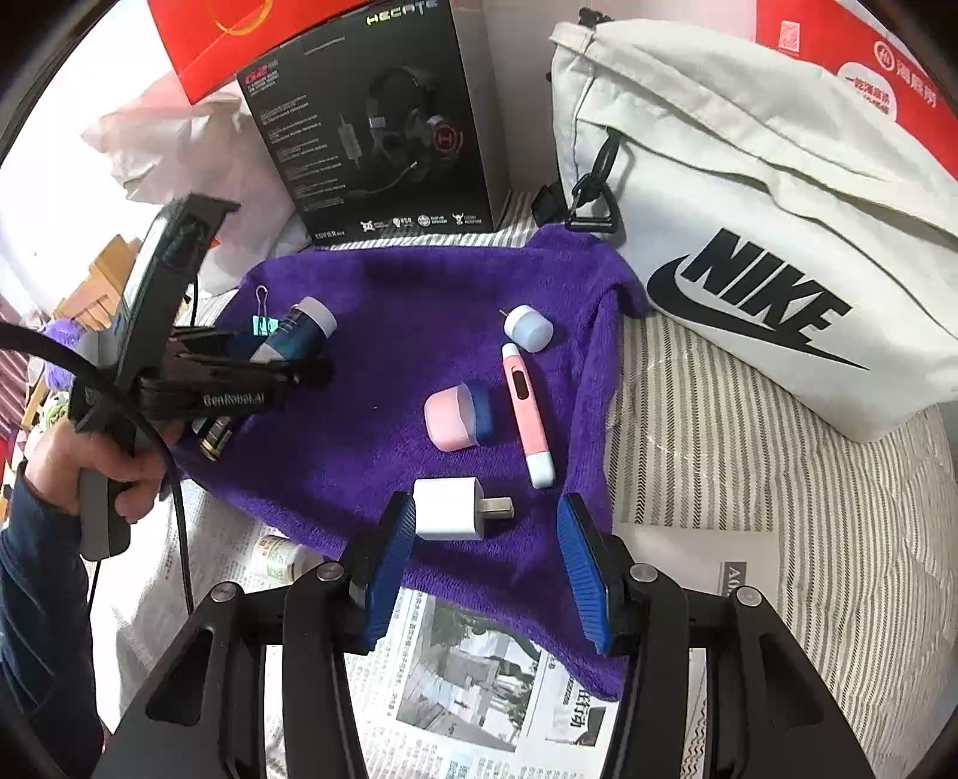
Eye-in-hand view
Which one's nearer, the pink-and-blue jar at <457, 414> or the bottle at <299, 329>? the pink-and-blue jar
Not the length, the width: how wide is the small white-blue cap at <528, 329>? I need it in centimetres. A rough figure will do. Close to 3 centimetres.
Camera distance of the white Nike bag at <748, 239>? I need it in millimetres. The depth is 134 millimetres.
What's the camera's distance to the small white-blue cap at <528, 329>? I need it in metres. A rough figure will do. About 0.21 metres from the camera.
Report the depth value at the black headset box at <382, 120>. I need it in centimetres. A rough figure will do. It's 22 centimetres away.
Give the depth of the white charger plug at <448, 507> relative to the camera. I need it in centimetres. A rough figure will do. 16 centimetres.
